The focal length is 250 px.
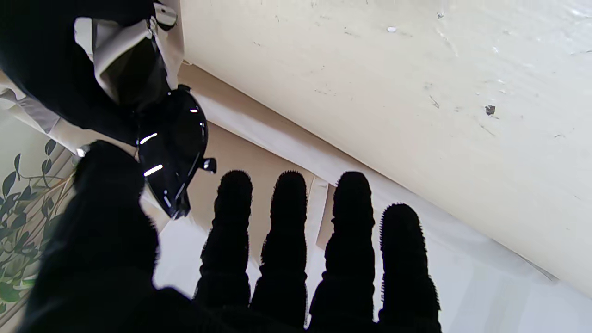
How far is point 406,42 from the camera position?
0.251 m

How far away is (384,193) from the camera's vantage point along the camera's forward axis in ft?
1.629

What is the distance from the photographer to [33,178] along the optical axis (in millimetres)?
528

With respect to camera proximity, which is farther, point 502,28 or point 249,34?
point 249,34

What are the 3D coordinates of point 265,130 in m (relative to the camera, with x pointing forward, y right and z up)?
(0.535, -0.038, 0.086)

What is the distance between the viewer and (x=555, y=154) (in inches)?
9.83

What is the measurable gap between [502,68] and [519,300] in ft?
1.492

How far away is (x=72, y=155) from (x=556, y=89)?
773mm

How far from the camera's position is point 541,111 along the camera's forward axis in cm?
22.5

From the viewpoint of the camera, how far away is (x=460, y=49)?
0.738 feet

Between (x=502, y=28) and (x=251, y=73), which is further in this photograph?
(x=251, y=73)

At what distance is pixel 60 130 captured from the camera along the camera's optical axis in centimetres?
54.3

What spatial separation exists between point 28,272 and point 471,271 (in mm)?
828

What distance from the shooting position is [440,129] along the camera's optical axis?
12.66 inches

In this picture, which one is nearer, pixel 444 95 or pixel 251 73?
pixel 444 95

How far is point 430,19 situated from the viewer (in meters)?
0.219

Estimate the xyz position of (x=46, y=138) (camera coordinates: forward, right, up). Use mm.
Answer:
(557, -529, 75)

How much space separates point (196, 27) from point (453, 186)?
1.762 ft

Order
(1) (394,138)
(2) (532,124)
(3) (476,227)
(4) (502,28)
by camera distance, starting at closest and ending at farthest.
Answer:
1. (4) (502,28)
2. (2) (532,124)
3. (1) (394,138)
4. (3) (476,227)

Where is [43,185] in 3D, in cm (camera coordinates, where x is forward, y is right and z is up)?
(52.7, -50.7, -2.9)

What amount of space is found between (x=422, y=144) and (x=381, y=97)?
0.100 meters

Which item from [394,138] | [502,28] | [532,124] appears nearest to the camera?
[502,28]

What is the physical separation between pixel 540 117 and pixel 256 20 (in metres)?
0.350
